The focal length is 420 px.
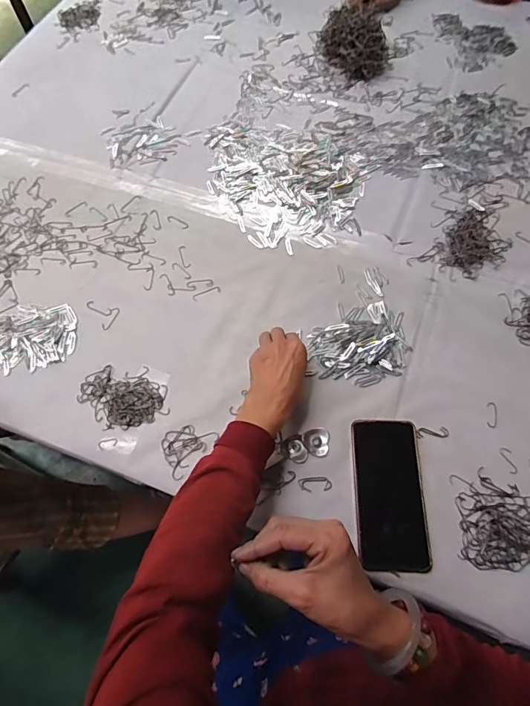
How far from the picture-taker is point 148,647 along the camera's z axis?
27.9cm

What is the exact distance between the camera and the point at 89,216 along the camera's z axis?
0.713m

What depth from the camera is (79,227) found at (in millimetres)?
705

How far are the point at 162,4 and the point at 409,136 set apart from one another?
69.0 cm

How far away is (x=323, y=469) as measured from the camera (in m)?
0.512

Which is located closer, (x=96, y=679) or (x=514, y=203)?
(x=96, y=679)

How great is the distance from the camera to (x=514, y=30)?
86.0 cm

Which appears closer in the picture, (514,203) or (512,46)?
(514,203)

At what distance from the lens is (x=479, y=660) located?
0.337 meters

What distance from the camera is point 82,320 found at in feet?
2.050

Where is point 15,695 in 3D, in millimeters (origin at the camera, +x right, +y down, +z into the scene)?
(-631, 867, 1067)

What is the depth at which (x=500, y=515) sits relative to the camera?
47.9 cm

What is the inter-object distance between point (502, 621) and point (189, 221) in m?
0.669

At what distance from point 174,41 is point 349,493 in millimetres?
982

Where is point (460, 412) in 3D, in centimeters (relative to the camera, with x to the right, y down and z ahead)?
(24.9, 7.6, 53.7)

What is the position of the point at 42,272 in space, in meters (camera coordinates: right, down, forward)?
(-0.350, -0.127, 0.666)

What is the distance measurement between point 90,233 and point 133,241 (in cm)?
7.6

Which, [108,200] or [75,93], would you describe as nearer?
[108,200]

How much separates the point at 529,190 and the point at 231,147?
0.509 m

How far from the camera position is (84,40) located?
0.935 meters

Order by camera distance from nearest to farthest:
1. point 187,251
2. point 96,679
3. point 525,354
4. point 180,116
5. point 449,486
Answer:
point 96,679 < point 449,486 < point 525,354 < point 187,251 < point 180,116

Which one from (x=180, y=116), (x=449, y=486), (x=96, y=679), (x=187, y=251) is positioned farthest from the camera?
(x=180, y=116)

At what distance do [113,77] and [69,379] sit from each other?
26.62 inches
